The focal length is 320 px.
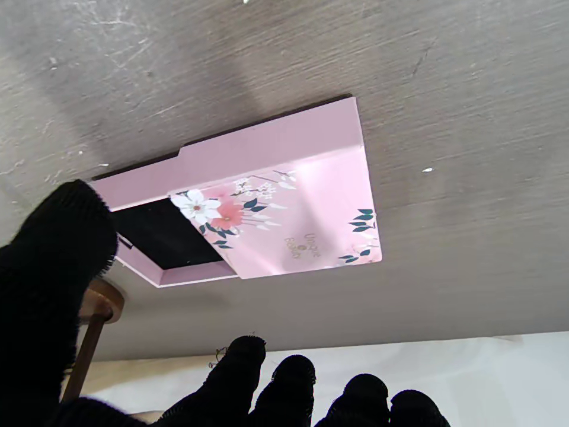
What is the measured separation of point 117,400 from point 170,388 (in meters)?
0.103

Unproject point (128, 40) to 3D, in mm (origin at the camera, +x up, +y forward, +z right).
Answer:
(65, 120, -59)

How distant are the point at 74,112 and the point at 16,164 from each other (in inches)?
2.43

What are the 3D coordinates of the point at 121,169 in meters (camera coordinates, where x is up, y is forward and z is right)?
(0.024, 0.173, -0.090)

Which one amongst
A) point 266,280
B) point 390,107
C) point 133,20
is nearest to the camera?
point 133,20

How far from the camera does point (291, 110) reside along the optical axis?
0.145 meters

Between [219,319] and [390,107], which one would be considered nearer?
[390,107]

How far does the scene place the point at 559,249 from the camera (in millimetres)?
228

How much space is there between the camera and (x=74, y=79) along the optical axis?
13.2 centimetres

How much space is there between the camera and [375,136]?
15.5cm

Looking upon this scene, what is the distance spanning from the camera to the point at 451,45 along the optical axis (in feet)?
0.405

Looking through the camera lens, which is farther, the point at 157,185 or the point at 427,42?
the point at 157,185

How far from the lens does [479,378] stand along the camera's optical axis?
354 mm

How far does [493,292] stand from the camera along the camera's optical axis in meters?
0.283

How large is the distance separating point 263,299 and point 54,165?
20.5 centimetres

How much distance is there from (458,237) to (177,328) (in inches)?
12.55

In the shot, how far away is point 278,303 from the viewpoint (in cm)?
31.7

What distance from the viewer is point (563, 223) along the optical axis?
0.205m

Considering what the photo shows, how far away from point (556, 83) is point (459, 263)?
14.2 centimetres

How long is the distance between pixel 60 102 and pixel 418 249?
0.226 metres

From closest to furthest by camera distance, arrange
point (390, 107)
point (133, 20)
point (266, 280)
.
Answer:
point (133, 20), point (390, 107), point (266, 280)

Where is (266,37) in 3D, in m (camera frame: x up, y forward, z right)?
(0.064, 0.120, -0.007)

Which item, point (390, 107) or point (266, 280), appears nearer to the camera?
point (390, 107)
